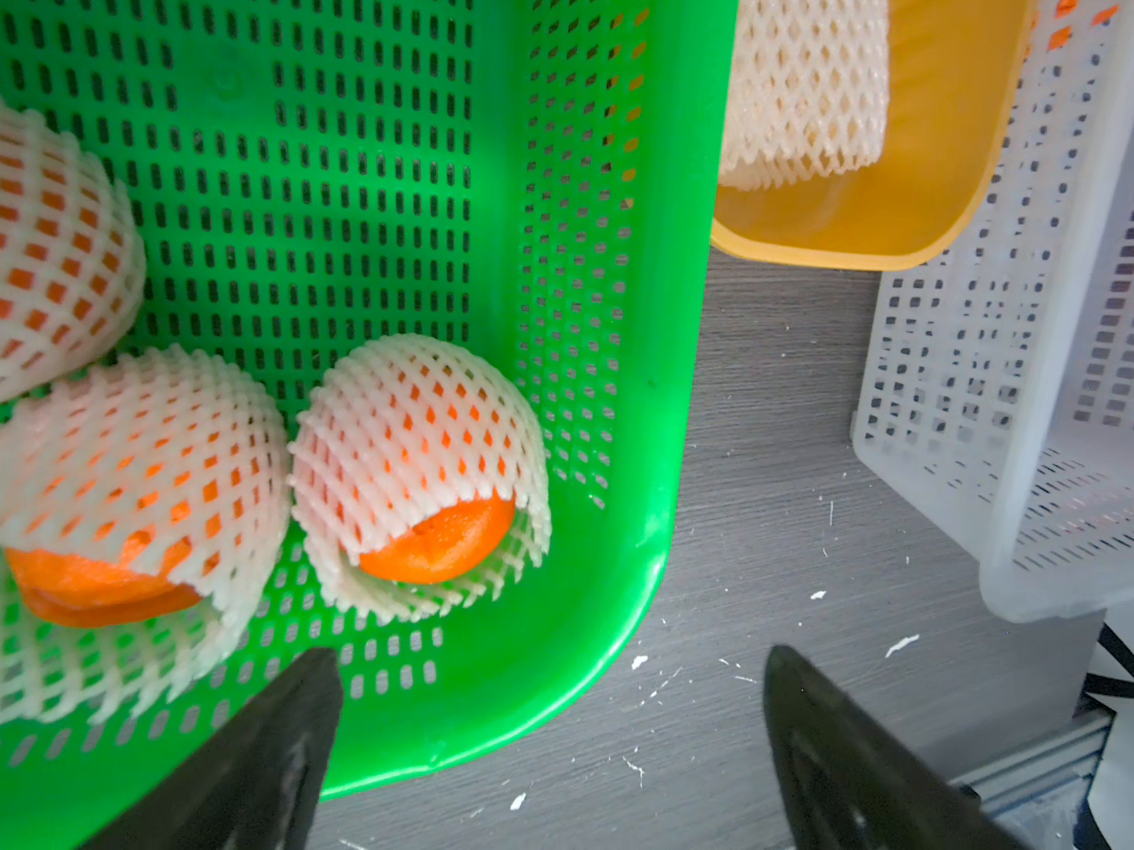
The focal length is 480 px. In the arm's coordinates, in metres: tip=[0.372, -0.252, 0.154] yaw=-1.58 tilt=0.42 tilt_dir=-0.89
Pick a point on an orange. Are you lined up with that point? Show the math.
Orange: pixel (444, 547)
Where the gripper would land: (476, 538)
Error right in the picture ≈ -0.011 m
Error up in the picture ≈ -0.001 m
Picture right, in the arm's axes = (cos(yaw), sin(yaw)) = (cos(-1.58), sin(-1.58)) = (-0.009, -1.000)
Picture up, in the arm's axes = (-sin(yaw), cos(yaw)) = (1.000, -0.009)
Move = error right · picture right + error up · picture up = -0.011 · (-0.009, -1.000) + (-0.001) · (1.000, -0.009) = (-0.001, 0.011) m
New position = tip + move = (0.372, -0.252) + (-0.001, 0.011) = (0.371, -0.241) m
Distance to move = √((-0.001)² + 0.011²) = 0.011 m
Lined up (within 0.02 m)? 0.011 < 0.02, so yes
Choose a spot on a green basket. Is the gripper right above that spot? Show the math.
Green basket: pixel (444, 169)
Where the gripper would land: (476, 538)
Error right in the picture ≈ 0.003 m
Error up in the picture ≈ 0.117 m
Picture right, in the arm's axes = (cos(yaw), sin(yaw)) = (cos(-1.58), sin(-1.58)) = (-0.009, -1.000)
Picture up, in the arm's axes = (-sin(yaw), cos(yaw)) = (1.000, -0.009)
Move = error right · picture right + error up · picture up = 0.003 · (-0.009, -1.000) + 0.117 · (1.000, -0.009) = (0.117, -0.004) m
New position = tip + move = (0.372, -0.252) + (0.117, -0.004) = (0.489, -0.256) m
Distance to move = √(0.117² + (-0.004)²) = 0.117 m
Lined up (within 0.02 m)? 0.117 ≥ 0.02, so no
